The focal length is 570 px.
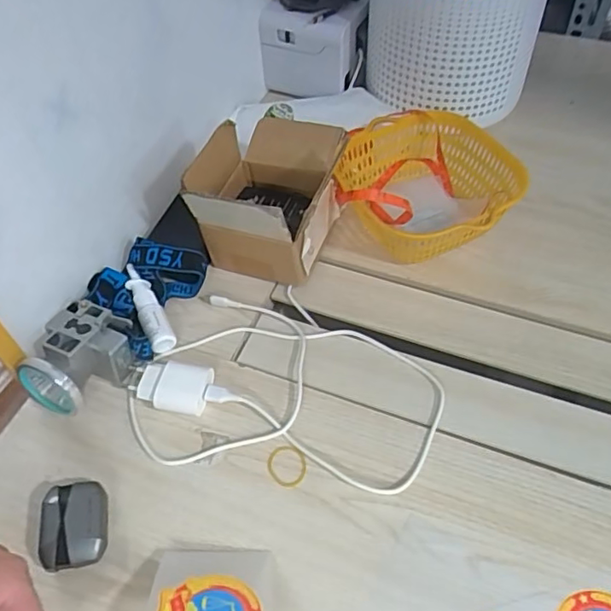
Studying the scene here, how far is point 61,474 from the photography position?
452 millimetres

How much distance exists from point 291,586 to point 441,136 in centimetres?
49.2

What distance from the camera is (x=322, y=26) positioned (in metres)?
0.686

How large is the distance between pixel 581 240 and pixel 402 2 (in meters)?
0.326

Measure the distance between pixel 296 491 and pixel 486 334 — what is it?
0.753ft

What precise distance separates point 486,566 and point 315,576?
0.123 m

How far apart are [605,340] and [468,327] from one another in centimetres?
12.5

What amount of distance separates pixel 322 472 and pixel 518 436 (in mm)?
164

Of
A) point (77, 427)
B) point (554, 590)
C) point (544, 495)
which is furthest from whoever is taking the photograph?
point (77, 427)

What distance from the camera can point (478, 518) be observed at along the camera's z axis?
1.387 feet

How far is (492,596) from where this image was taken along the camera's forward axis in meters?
0.391

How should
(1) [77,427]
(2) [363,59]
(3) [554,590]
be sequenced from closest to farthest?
(3) [554,590] → (1) [77,427] → (2) [363,59]

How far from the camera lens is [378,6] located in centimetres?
66.3

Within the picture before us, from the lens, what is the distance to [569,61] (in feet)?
2.729

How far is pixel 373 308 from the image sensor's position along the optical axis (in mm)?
546

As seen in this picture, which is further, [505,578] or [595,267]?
[595,267]

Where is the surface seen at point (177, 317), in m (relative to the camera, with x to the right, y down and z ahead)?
(-0.124, 0.011, 0.550)

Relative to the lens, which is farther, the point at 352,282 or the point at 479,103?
the point at 479,103

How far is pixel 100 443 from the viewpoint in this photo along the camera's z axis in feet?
1.528

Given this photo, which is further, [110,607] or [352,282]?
[352,282]

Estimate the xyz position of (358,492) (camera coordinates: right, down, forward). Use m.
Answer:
(0.041, 0.145, 0.438)

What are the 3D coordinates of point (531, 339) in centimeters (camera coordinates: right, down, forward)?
(21.0, 3.1, 52.7)

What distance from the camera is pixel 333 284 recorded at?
1.870ft
